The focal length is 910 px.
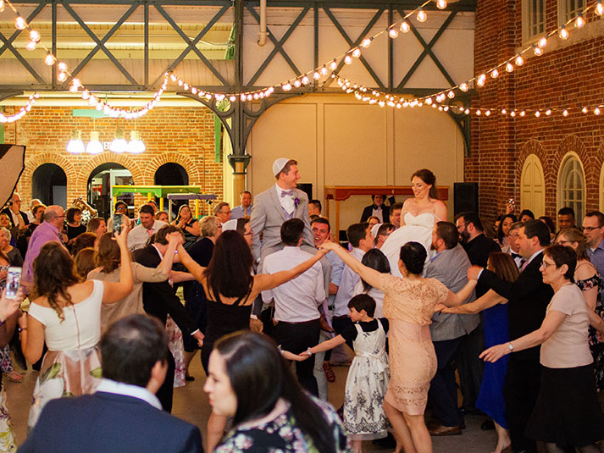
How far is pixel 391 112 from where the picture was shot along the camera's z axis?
1542 centimetres

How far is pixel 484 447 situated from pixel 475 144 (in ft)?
31.3

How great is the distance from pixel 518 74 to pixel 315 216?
6.20 metres

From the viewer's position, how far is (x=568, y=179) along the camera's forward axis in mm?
11686

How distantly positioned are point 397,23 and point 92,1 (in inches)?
192

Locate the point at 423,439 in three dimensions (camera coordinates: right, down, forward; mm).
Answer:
(678, 1187, 5119)

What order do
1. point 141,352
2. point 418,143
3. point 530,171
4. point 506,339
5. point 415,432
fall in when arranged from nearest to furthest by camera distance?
point 141,352 < point 415,432 < point 506,339 < point 530,171 < point 418,143

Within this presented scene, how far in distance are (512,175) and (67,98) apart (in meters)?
8.55

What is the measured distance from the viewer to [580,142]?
11.1 meters

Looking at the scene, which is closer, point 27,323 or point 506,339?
point 27,323

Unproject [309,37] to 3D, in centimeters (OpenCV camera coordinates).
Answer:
(12, -307, 1472)

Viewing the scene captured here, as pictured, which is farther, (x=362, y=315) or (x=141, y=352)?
(x=362, y=315)

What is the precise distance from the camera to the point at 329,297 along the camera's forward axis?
26.9 ft

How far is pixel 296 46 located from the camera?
14.7 m

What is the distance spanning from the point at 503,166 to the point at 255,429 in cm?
1179

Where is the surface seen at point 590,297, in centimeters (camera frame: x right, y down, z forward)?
(179, 44, 559)

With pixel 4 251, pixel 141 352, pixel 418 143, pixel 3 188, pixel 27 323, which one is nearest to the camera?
pixel 141 352

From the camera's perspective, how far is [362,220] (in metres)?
13.6

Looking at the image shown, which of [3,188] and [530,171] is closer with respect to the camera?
[3,188]

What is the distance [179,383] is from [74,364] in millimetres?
3826

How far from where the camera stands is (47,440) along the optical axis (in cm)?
241

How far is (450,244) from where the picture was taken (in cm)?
617

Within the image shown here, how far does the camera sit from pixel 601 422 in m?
4.74
